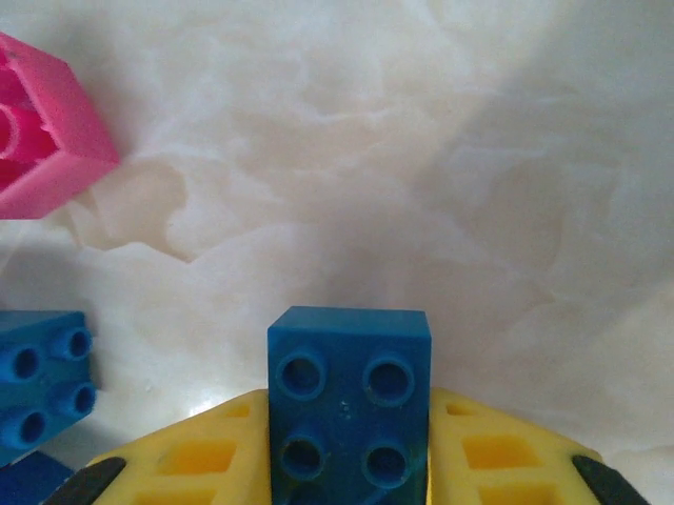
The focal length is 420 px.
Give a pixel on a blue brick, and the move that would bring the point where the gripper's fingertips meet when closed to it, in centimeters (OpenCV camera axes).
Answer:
(348,400), offset (0.1, -0.8, -1.5)

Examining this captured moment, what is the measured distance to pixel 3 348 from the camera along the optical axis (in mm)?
96

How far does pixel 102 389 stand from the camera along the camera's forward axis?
123 millimetres

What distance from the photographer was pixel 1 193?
0.315 feet

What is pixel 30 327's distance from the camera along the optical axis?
10.3cm

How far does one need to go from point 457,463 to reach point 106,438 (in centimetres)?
11.0

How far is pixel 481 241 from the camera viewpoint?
0.101 meters

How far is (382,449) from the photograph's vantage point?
82 mm

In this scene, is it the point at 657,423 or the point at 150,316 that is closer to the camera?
the point at 657,423

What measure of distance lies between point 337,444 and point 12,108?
10.5 centimetres

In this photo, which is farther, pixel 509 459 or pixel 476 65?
pixel 476 65

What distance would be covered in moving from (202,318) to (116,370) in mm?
33

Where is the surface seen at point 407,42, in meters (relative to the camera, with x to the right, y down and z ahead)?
(0.017, -0.052, 0.100)

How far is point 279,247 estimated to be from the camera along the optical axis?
0.361 feet

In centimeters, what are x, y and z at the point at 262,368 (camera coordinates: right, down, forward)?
(-2.0, 3.1, 11.4)

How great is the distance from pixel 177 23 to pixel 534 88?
0.093 meters

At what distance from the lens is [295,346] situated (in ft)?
0.262

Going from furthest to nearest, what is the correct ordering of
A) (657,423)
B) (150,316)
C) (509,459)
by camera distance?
(150,316), (657,423), (509,459)
